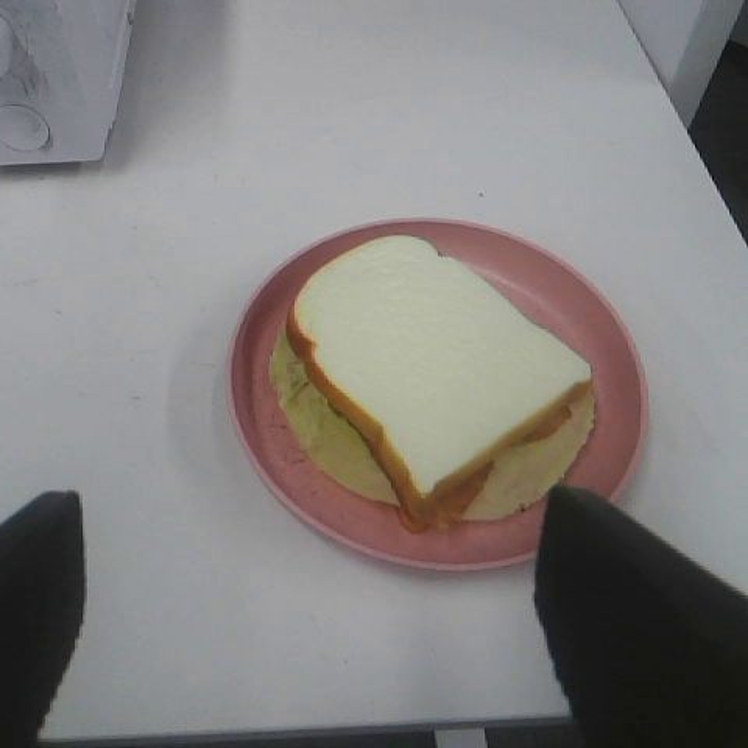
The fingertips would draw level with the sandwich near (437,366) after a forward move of 238 mm.
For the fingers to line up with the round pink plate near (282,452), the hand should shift 9 mm left.
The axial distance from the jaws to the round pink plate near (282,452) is 251 mm.
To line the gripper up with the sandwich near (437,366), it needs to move 65 mm right.
